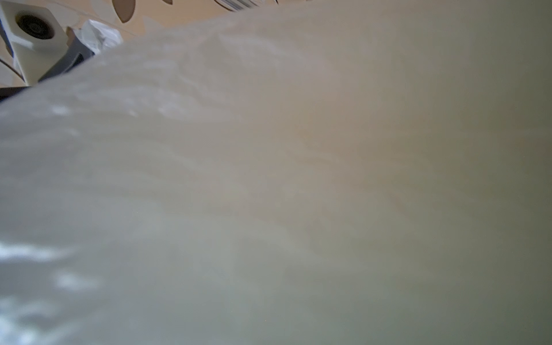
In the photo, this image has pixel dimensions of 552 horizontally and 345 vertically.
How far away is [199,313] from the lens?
0.122 m

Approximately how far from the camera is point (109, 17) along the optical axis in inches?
20.49

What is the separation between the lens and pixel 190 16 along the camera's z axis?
1.967 feet

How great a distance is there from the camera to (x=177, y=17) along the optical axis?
0.585 m

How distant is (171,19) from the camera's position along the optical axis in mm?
579
